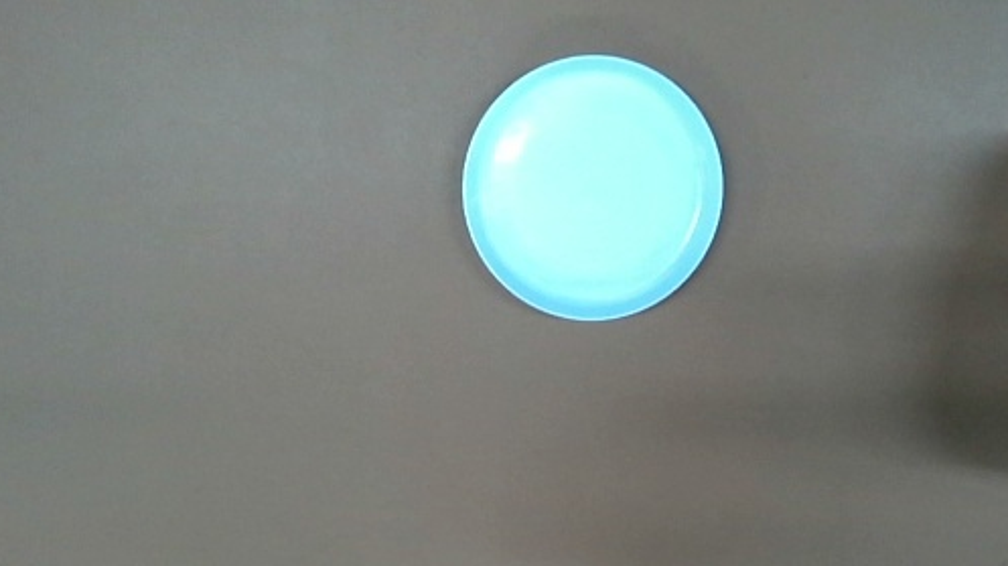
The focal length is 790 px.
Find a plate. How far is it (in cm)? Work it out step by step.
Location: (593, 163)
Edge pixels: (593, 55), (593, 319)
Apparent size = 319 - 55 = 264 px
True size ≈ 18.4 cm
Distance from the camera = focal length * true size / apparent size = 790 * 18.4 / 264 = 55.1 cm
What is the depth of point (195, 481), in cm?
63.4
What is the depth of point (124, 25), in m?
0.558
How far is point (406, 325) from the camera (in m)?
0.601
